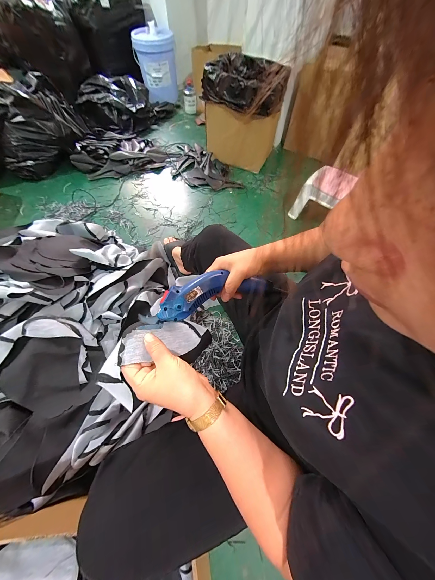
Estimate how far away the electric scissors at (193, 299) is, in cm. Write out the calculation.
Opposite edges: (139, 328), (268, 283)
Physical size parallel to the image plane ≈ 22.9 cm
Apparent size = √((268 − 139)² + (328 − 283)²) = 137 px
Focal length ≈ 210 px
Depth = focal length × physical size / apparent size = 210 × 22.9 / 137 = 35.1 cm
